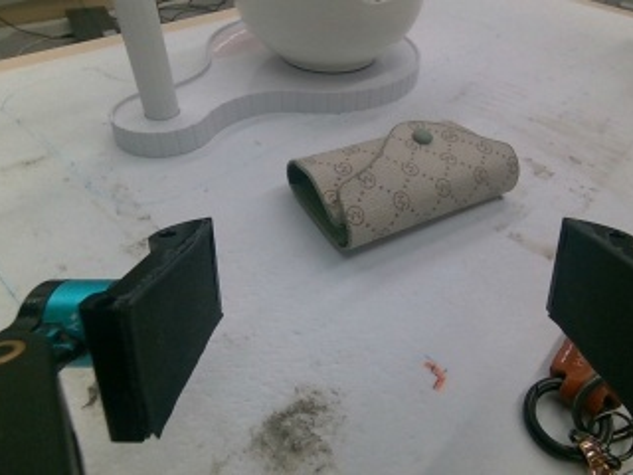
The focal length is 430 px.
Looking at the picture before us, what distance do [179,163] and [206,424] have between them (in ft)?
0.506

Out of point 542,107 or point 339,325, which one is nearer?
point 339,325

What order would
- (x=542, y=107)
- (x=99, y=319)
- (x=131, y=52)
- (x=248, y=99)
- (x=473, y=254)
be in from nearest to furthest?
(x=99, y=319), (x=473, y=254), (x=131, y=52), (x=248, y=99), (x=542, y=107)

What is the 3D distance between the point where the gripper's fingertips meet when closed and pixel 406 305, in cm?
7.3

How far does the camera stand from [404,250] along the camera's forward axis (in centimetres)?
20.3

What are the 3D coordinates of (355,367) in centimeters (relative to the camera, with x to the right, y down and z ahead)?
(1.5, 4.8, 15.9)

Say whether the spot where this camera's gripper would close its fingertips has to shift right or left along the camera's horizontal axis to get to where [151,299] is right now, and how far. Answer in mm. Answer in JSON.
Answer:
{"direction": "left", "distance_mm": 45}

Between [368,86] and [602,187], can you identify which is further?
[368,86]

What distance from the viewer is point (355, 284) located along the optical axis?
0.617 feet

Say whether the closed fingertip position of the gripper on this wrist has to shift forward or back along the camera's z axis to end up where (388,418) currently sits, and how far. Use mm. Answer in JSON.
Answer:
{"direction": "forward", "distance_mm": 33}

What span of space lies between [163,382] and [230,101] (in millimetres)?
232

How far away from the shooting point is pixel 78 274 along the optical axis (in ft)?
0.623

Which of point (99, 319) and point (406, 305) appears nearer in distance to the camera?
point (99, 319)

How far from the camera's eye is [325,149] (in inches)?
10.43

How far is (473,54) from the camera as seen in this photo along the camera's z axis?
0.390m

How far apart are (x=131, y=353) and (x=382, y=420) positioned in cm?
10.2

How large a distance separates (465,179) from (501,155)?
0.029m

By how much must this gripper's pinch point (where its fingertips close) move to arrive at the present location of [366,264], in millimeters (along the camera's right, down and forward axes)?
(6, 5, 84)

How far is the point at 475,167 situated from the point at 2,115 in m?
0.288

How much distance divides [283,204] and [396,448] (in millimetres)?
130

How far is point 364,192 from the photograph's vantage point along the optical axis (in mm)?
187

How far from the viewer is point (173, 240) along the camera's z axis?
0.094 m

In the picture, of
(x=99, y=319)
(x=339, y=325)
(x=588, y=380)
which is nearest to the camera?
(x=99, y=319)

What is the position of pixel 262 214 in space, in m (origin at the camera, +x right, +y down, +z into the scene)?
(-0.027, -0.011, 0.220)

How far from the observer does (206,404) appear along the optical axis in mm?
149

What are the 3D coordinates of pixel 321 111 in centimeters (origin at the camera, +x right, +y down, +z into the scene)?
(0.4, -8.6, 29.6)

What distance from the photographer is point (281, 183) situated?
0.239 m
